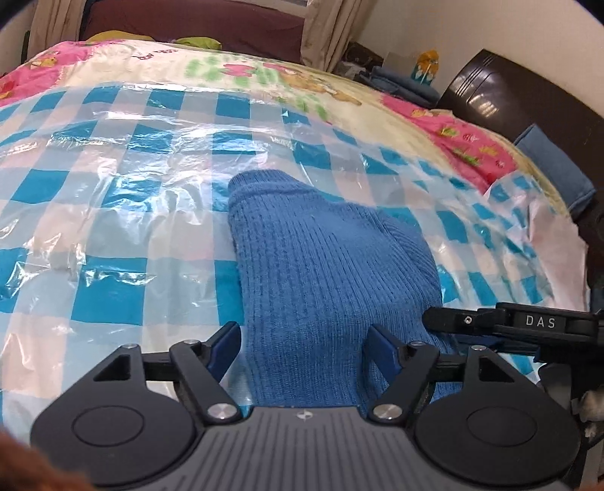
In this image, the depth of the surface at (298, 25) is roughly 1440 mm.
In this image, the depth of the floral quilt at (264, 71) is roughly 684 mm.
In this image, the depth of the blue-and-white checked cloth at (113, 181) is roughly 227 mm.
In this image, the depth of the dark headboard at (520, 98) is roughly 866 mm.
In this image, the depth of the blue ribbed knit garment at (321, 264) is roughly 188 mm.
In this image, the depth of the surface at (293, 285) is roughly 175 mm.
